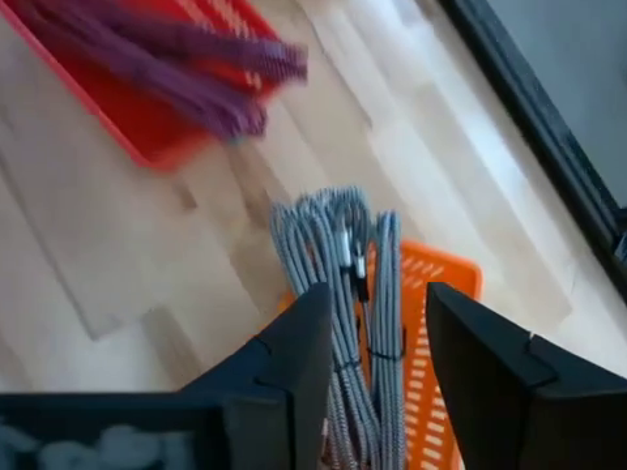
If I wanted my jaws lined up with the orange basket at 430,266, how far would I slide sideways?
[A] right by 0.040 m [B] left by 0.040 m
[A] right by 0.040 m
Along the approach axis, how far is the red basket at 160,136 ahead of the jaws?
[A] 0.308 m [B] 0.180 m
[B] 0.180 m
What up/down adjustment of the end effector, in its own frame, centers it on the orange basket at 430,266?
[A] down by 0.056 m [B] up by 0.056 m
[A] down by 0.056 m
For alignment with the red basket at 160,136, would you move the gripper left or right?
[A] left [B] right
[A] left
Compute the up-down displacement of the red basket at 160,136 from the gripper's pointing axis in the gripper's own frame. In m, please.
Up by 0.018 m
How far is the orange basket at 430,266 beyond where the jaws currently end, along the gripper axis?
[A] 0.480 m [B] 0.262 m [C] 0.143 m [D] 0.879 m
[C] 0.143 m
